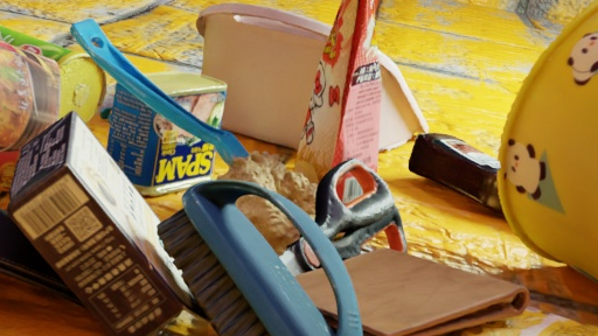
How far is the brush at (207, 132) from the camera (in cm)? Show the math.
Opposite edges: (70, 31), (314, 186)
Actual size across the view ~ 20.5 cm
Size in the image = sqrt((314 - 70)**2 + (186 - 31)**2) = 289 px
Focal length ~ 1070 px
Depth = focal length * actual size / size in the image = 1070 * 20.5 / 289 = 75.9 cm
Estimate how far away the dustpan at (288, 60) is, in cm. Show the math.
Opposite edges: (202, 63), (428, 126)
Actual size across the view ~ 23.5 cm
Size in the image = sqrt((428 - 202)**2 + (126 - 63)**2) = 235 px
Depth = focal length * actual size / size in the image = 1070 * 23.5 / 235 = 107.0 cm
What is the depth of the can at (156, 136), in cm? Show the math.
Opposite edges: (165, 71), (165, 194)
Actual size across the view ~ 9.7 cm
Size in the image = 194 - 71 = 123 px
Depth = focal length * actual size / size in the image = 1070 * 9.7 / 123 = 84.4 cm
